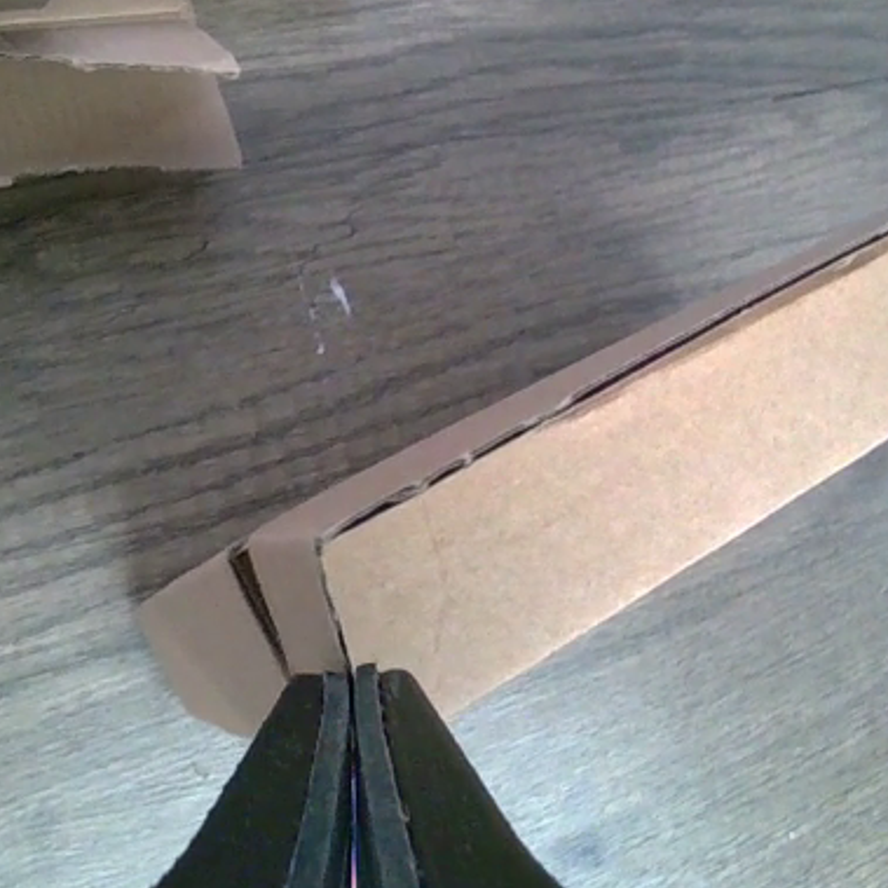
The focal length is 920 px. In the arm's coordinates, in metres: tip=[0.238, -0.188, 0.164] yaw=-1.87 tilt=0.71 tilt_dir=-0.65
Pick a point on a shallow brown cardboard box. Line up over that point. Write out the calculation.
Shallow brown cardboard box: pixel (495, 540)
Where the gripper would land: (194, 654)
Offset right in the picture ≈ 0.026 m
Offset up in the picture ≈ 0.021 m
Picture right, in the arm's axes = (cos(yaw), sin(yaw)) = (cos(-1.87), sin(-1.87)) = (-0.295, -0.956)
Picture up, in the arm's axes = (-sin(yaw), cos(yaw)) = (0.956, -0.295)
Move = offset right × picture right + offset up × picture up = 0.026 × (-0.295, -0.956) + 0.021 × (0.956, -0.295) = (0.012, -0.031) m
New position = tip + move = (0.238, -0.188) + (0.012, -0.031) = (0.250, -0.219) m
Distance to move = √(0.012² + (-0.031)²) = 0.033 m
Already lined up (within 0.02 m)? 0.033 ≥ 0.02, so no
